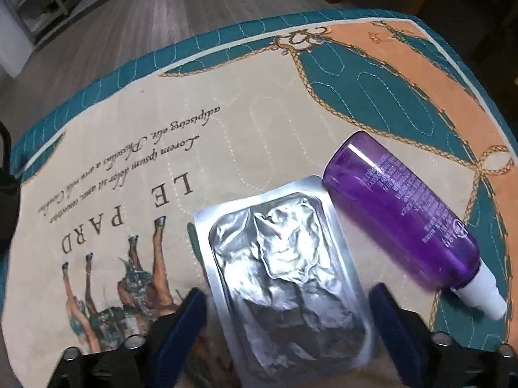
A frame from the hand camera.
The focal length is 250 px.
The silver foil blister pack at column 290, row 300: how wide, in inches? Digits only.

2.8

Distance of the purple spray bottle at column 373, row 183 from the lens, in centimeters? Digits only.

10.1

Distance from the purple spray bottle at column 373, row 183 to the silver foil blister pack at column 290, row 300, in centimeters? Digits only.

6.5

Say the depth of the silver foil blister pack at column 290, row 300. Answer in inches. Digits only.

4.5

